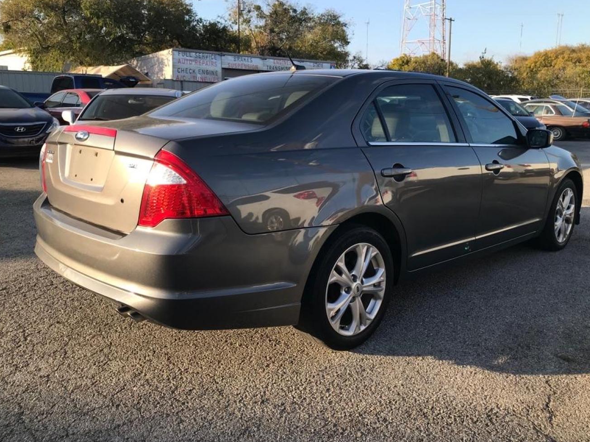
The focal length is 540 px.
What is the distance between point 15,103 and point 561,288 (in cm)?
1042

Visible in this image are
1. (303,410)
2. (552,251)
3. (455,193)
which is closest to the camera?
(303,410)

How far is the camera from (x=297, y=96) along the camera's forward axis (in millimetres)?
3263

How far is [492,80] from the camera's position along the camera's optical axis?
46788 mm

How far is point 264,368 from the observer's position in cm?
301

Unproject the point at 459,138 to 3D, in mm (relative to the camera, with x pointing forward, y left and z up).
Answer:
(3983, -1230, 618)

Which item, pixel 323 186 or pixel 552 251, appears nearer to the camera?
pixel 323 186

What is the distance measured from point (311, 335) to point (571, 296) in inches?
90.8

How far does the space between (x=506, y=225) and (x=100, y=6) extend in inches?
1484

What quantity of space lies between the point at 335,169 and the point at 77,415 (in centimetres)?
178

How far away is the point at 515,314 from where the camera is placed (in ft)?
12.5

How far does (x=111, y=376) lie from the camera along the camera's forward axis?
286 cm

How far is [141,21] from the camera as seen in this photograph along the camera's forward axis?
38.9 metres

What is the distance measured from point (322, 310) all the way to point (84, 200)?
1.44 meters

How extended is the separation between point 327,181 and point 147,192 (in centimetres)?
95

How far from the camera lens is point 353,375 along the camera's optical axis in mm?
2957

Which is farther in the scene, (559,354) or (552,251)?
(552,251)

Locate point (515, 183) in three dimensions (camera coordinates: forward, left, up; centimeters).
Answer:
(443, -184, 31)

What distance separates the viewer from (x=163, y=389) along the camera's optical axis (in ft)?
9.08

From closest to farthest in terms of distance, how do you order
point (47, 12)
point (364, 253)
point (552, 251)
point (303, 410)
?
point (303, 410) < point (364, 253) < point (552, 251) < point (47, 12)

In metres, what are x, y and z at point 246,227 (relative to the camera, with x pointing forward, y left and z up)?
(2.62, 0.24, -0.03)

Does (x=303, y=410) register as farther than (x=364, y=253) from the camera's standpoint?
No

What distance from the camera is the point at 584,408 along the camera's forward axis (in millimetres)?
2704
